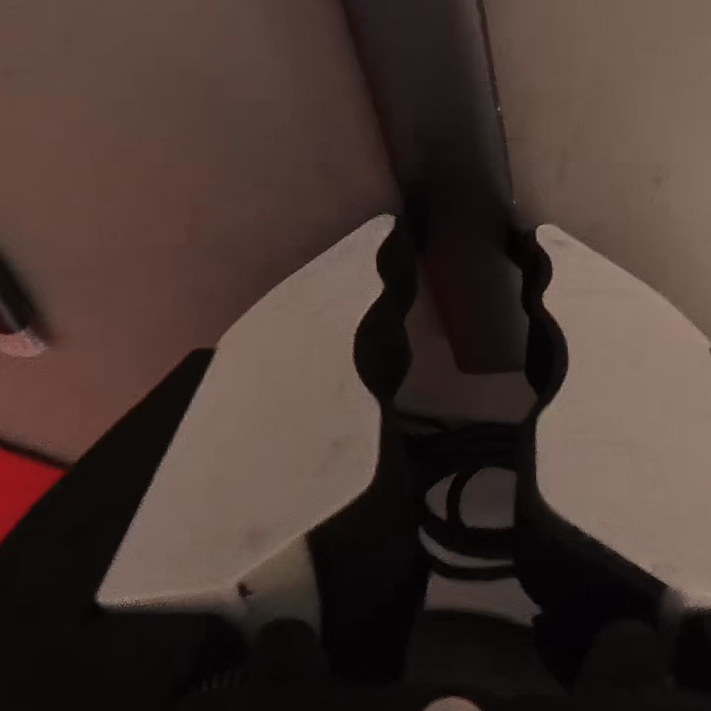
lens-to-surface at x=702, y=513 distance (cm) = 6.8
the surface at x=159, y=26 range from camera (cm) = 11.2
the surface at x=91, y=147 observed depth (cm) = 13.3
lens-to-surface at x=323, y=56 distance (cm) = 11.4
the surface at x=159, y=26–the surface at x=621, y=210 distance (cm) = 9.6
the surface at x=621, y=210 range from camera (cm) = 13.5
range to the surface at x=371, y=172 (cm) = 13.2
camera range to the surface at x=314, y=150 (cm) = 13.0
